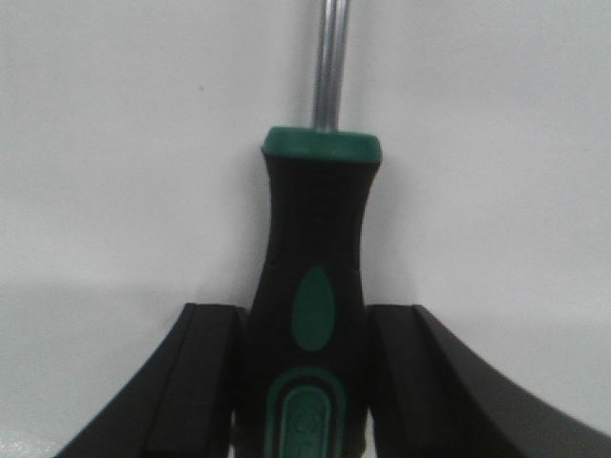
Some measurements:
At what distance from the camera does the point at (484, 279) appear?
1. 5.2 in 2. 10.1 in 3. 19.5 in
1.
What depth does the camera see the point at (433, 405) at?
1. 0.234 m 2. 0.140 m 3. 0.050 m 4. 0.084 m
4.
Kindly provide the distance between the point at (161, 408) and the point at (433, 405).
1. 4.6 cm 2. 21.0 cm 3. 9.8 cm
1.
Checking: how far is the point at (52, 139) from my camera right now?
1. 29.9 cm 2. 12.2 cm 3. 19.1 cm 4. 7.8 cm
2.
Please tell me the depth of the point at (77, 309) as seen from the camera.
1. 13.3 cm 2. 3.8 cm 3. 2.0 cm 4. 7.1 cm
1.
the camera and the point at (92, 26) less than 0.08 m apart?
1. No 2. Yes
1.
